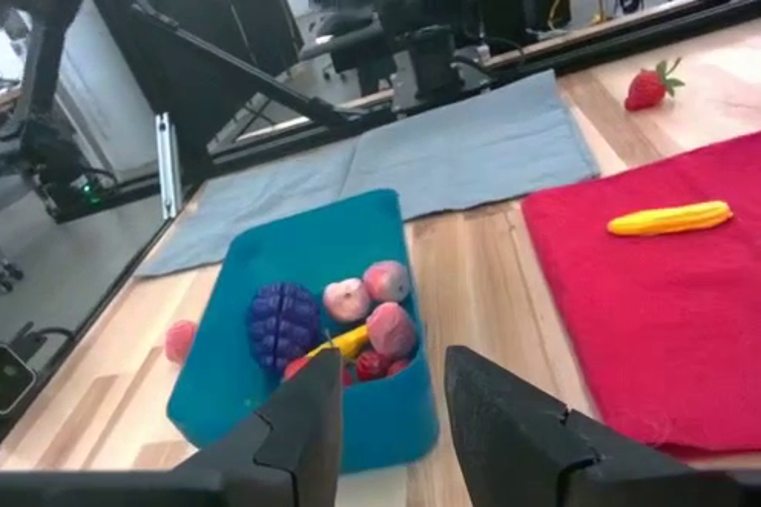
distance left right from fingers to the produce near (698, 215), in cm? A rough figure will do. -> 20 cm right.
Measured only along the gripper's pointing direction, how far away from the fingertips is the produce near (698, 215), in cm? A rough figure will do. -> 20 cm.
